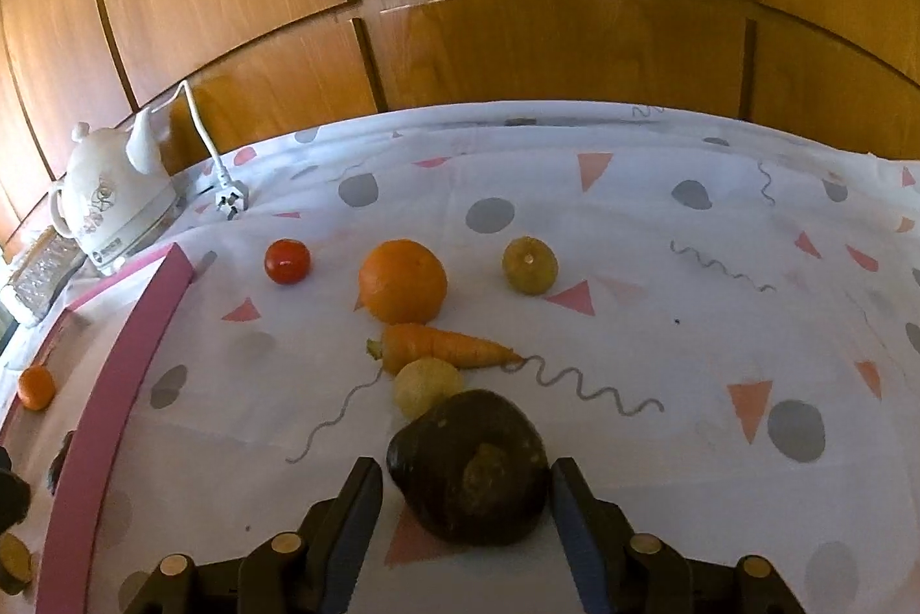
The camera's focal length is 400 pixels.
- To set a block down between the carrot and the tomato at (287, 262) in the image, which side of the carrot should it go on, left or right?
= left
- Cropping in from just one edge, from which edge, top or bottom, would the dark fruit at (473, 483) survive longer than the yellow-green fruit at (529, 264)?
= top
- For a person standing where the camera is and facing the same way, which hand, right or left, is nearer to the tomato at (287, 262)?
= left
